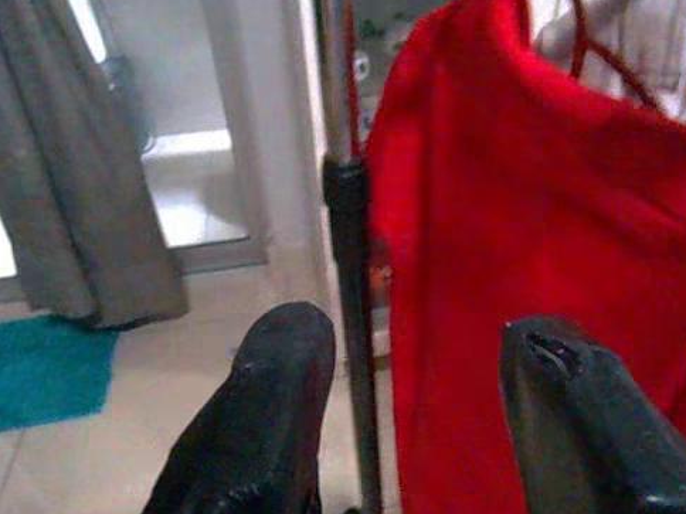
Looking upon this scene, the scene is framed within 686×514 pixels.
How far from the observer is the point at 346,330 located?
0.428 m

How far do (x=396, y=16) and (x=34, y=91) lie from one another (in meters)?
0.579

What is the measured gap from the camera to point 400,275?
502 mm

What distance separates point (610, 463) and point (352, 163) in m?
0.300

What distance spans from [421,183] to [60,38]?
73.7 cm

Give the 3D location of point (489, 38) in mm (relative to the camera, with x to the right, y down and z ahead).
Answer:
(87, -129, 346)

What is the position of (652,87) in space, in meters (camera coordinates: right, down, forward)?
(0.210, -0.115, 0.389)

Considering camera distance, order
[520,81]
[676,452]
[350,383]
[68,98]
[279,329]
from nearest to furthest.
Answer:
[676,452] → [279,329] → [520,81] → [350,383] → [68,98]

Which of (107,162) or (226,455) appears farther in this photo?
(107,162)

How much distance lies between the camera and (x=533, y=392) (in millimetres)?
81

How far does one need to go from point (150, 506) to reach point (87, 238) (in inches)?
43.83

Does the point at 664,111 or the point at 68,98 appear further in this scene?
the point at 68,98

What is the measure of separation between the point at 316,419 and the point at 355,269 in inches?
12.26

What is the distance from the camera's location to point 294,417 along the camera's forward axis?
0.227 ft

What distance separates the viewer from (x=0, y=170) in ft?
3.233

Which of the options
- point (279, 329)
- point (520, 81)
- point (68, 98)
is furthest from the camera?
point (68, 98)

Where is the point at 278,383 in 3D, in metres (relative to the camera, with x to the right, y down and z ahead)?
(-0.008, 0.016, 0.074)

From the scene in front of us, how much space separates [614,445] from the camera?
6.2cm

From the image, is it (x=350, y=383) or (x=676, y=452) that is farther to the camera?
(x=350, y=383)

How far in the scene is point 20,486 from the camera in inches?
37.79

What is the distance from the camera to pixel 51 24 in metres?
0.910

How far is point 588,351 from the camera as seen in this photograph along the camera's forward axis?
7.7 cm

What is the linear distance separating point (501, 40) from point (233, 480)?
1.090ft
